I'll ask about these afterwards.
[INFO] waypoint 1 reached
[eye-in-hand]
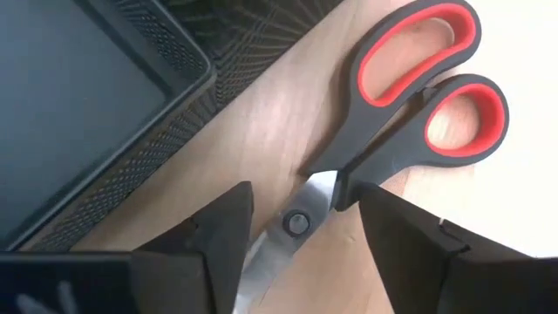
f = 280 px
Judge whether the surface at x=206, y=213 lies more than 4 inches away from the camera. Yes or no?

No

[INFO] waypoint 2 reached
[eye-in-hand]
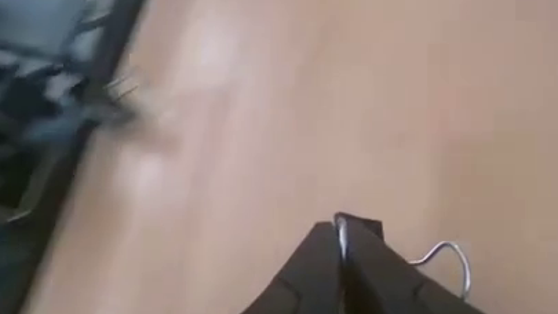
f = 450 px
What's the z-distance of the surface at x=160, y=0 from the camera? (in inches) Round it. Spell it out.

Twelve inches

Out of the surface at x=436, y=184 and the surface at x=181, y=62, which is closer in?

The surface at x=436, y=184

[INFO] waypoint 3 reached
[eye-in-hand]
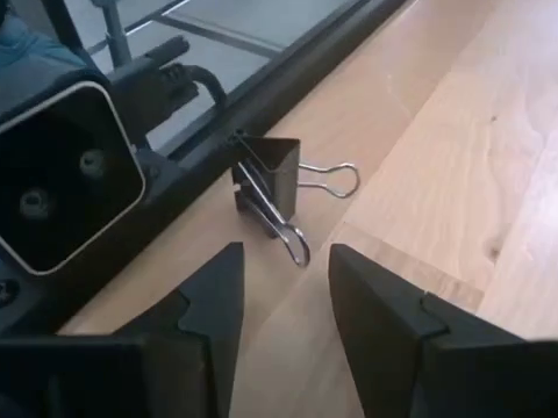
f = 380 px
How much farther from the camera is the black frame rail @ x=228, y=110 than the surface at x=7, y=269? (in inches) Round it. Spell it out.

Two inches

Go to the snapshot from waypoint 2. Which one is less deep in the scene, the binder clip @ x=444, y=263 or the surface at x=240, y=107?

The binder clip @ x=444, y=263

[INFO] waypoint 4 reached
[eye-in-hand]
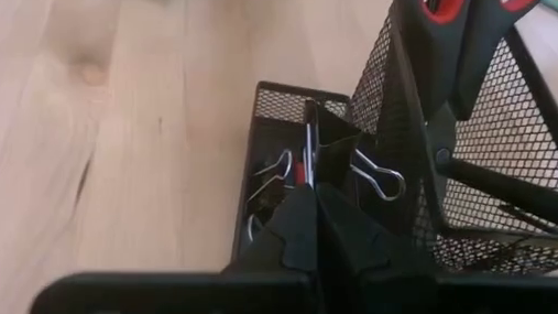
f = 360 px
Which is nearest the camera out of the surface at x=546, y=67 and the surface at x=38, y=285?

The surface at x=38, y=285

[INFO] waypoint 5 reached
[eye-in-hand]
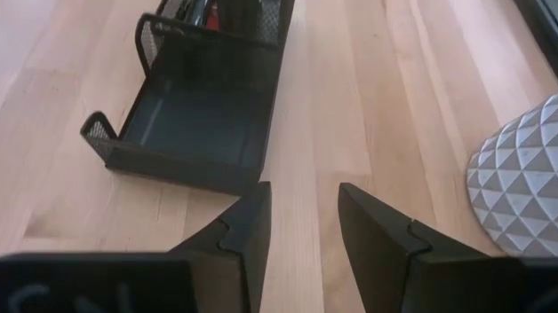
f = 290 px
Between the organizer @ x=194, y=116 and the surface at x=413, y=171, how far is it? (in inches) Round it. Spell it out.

Seven inches

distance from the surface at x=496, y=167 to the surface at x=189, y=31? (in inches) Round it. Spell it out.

Ten inches

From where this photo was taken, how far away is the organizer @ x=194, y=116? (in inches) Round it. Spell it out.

Nine inches

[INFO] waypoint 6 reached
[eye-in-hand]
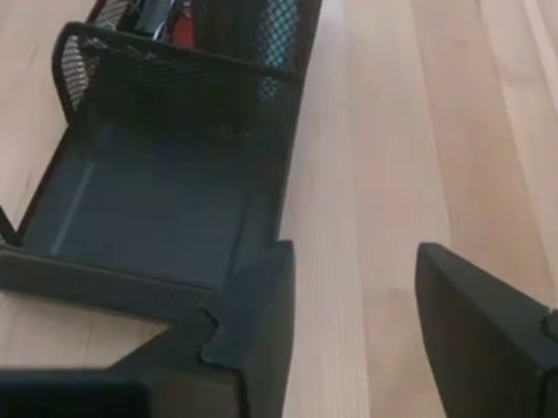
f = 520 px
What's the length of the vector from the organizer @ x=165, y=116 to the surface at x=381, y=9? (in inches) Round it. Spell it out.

Six inches

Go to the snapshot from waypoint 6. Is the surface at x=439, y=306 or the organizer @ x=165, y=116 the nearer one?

The surface at x=439, y=306

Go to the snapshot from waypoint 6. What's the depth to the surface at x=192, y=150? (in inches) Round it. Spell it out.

Ten inches

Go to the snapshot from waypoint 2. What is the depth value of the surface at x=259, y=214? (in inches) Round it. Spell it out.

Seven inches

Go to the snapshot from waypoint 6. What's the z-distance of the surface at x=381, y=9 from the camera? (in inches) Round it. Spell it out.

Thirteen inches

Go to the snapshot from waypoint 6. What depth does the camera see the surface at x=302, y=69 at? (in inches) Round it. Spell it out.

Nine inches

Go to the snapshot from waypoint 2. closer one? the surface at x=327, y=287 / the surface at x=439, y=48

The surface at x=327, y=287

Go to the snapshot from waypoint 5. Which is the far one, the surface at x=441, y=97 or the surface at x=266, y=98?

The surface at x=441, y=97

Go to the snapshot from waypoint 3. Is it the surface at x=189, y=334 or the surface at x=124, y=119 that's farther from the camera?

The surface at x=124, y=119

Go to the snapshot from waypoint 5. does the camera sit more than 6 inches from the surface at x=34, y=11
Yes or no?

Yes

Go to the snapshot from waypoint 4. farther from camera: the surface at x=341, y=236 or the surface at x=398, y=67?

The surface at x=398, y=67

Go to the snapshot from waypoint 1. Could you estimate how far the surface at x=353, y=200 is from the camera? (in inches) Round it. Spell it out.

Four inches

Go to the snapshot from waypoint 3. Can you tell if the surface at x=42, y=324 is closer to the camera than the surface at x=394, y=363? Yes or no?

No

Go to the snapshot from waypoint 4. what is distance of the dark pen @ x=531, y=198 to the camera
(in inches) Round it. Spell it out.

Four inches

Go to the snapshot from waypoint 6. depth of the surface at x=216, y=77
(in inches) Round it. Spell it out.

Nine inches

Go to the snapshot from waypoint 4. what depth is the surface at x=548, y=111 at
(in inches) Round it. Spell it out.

Five inches

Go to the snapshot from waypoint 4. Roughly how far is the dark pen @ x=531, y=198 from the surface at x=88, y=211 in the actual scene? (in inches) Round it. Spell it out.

Seven inches

